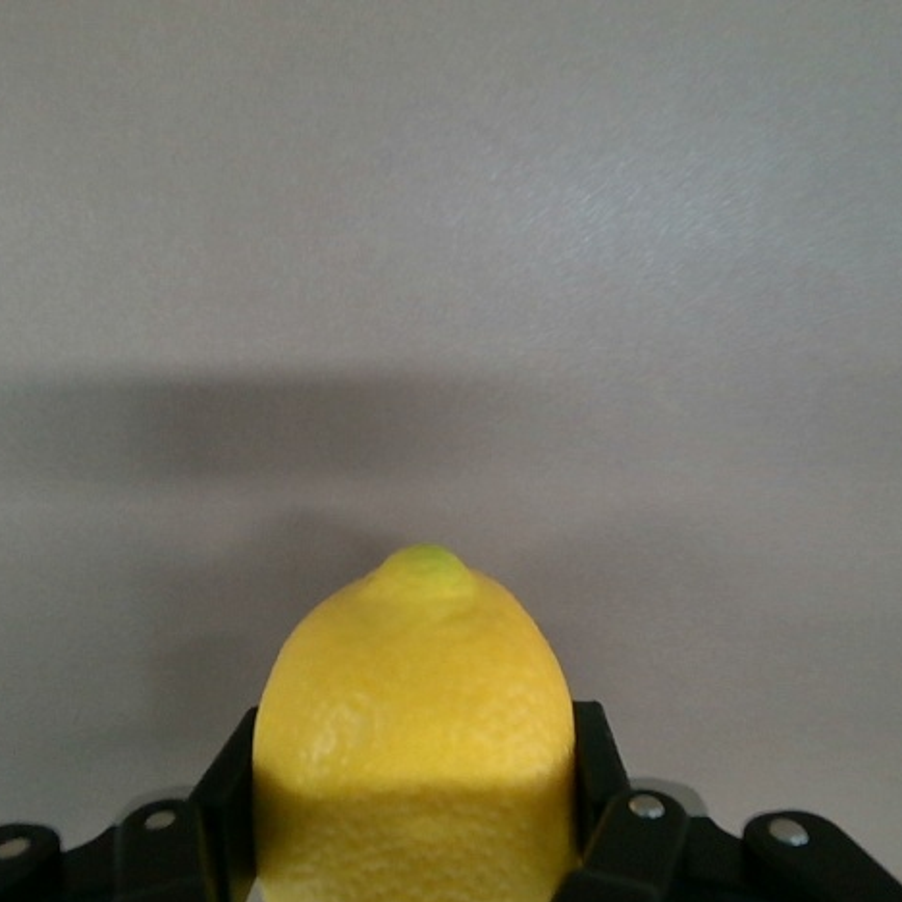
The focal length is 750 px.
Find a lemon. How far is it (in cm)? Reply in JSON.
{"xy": [415, 733], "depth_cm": 12.9}
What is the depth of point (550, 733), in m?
0.137
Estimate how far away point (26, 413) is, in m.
0.204
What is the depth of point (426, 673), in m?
0.135
